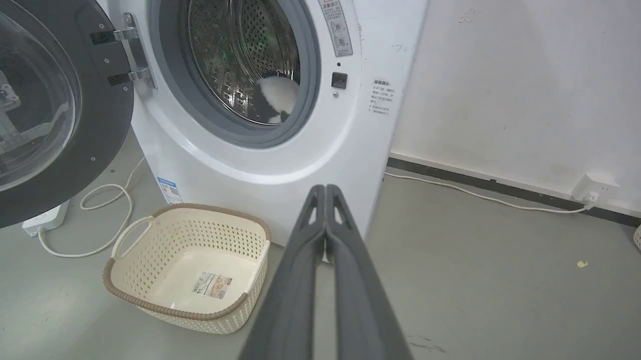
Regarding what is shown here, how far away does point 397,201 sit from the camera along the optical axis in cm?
87.7

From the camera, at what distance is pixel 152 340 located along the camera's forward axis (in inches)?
20.03

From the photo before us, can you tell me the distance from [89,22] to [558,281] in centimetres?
121.5

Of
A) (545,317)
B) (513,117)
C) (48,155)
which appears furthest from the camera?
(513,117)

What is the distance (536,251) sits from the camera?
72.1 centimetres

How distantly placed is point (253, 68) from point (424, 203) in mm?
713

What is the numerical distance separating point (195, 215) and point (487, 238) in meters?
0.862

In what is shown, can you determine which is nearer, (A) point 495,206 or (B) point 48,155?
(B) point 48,155

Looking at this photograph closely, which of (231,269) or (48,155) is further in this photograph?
(231,269)

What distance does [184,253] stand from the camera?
65.9 centimetres

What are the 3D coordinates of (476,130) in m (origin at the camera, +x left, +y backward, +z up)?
(-0.537, -0.821, 0.164)

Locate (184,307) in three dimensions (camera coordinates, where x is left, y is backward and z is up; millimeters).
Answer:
(310, -554, -297)

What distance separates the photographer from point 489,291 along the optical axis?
0.622m

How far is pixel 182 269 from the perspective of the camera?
0.633 m

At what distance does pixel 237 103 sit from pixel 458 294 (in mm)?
759

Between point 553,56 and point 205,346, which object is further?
point 553,56

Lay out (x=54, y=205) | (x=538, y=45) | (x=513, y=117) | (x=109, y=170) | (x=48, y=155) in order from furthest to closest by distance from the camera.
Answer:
(x=109, y=170) > (x=513, y=117) > (x=538, y=45) > (x=54, y=205) > (x=48, y=155)

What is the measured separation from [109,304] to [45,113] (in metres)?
0.445

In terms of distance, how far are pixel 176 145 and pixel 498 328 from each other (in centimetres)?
87.2

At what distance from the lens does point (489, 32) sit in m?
0.666

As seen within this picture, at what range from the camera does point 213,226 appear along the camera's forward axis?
63.3cm

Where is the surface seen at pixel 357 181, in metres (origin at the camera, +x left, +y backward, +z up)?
(-0.070, -0.444, -0.005)

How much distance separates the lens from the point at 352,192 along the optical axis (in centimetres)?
46.3
